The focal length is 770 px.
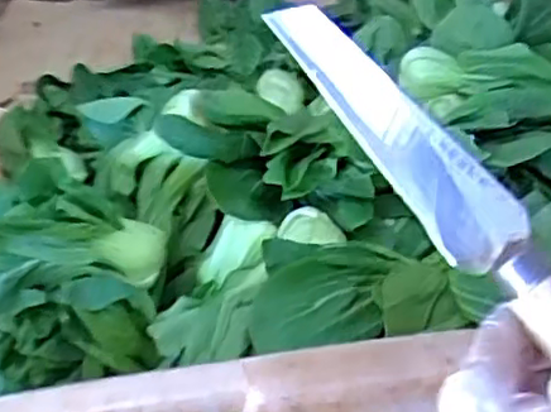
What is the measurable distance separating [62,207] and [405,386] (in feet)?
0.933

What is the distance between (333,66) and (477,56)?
38.9cm

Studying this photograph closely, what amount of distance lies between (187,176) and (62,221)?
0.123 meters

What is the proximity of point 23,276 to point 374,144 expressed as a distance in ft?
1.255

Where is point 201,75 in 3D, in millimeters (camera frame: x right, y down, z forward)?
(-81, -143, 833)

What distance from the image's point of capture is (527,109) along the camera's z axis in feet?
1.852

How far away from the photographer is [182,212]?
0.650 meters

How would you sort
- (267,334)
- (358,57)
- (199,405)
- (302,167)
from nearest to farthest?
(358,57)
(199,405)
(267,334)
(302,167)

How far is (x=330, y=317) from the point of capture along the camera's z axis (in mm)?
480

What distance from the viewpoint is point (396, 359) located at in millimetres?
393

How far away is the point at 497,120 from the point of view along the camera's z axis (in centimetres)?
55.6

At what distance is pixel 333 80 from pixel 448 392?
10.4 cm

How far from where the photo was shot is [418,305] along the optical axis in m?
0.475

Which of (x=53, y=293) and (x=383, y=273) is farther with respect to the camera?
(x=53, y=293)

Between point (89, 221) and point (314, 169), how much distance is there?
0.552 feet

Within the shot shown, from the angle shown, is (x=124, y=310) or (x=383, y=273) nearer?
(x=383, y=273)

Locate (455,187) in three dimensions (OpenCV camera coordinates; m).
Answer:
(0.057, -0.006, 0.255)

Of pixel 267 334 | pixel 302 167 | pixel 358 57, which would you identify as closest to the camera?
pixel 358 57

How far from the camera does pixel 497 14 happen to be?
2.376ft

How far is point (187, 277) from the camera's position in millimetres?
614

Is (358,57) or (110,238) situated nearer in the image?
(358,57)

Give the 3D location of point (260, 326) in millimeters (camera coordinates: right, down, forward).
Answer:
(-10, 75, 498)

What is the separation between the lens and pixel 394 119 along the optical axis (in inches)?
10.13
